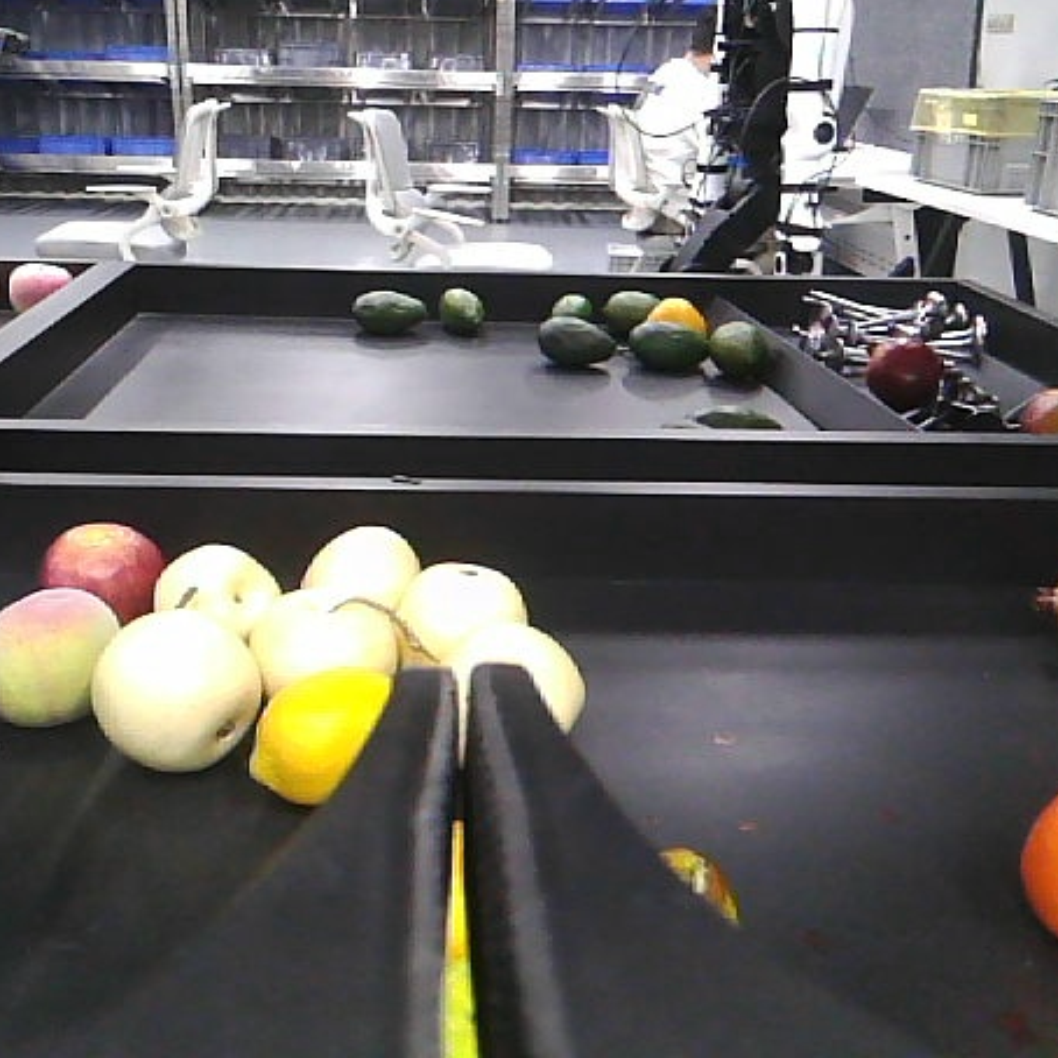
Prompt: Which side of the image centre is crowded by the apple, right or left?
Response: left

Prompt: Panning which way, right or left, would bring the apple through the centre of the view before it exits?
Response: left

